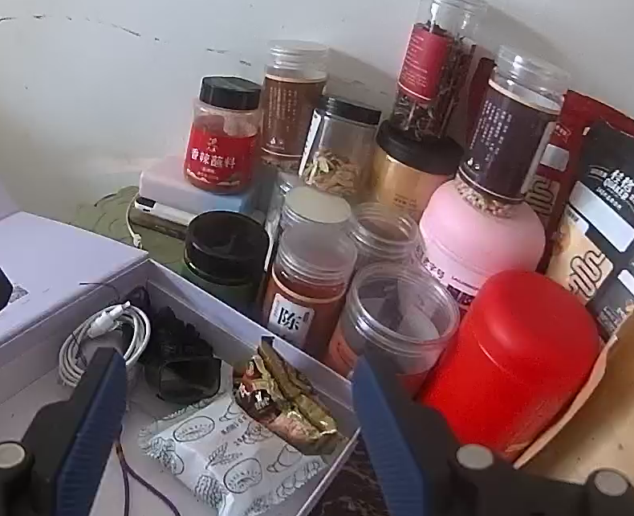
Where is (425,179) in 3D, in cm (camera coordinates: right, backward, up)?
(9.8, -42.8, 6.8)

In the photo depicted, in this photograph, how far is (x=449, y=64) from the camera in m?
0.393

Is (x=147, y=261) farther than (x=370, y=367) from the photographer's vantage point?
Yes

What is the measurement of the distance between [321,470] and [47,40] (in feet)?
1.834

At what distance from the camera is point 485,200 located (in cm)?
36.4

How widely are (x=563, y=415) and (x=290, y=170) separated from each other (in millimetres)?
326

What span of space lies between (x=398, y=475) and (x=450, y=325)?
0.275m

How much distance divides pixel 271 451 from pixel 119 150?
424mm

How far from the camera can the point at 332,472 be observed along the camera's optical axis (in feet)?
0.976

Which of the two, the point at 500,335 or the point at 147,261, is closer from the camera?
the point at 500,335

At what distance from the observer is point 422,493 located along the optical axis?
3.00 inches

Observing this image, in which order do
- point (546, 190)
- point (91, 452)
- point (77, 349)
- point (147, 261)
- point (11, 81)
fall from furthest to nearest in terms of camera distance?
point (11, 81)
point (546, 190)
point (147, 261)
point (77, 349)
point (91, 452)

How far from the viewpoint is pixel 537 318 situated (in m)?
0.306

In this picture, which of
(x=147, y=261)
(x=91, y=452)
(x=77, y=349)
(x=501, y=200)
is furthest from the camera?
(x=147, y=261)

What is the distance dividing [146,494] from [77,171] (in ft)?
1.491

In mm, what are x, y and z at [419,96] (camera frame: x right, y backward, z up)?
(93, -411, 139)

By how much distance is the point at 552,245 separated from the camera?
0.396 metres

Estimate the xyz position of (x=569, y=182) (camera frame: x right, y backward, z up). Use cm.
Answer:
(23.7, -41.3, 6.5)

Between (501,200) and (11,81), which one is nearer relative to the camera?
(501,200)

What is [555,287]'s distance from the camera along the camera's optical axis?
0.339m

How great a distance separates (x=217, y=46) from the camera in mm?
473

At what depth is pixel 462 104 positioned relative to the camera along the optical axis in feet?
1.381

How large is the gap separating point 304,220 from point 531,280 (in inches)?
7.33
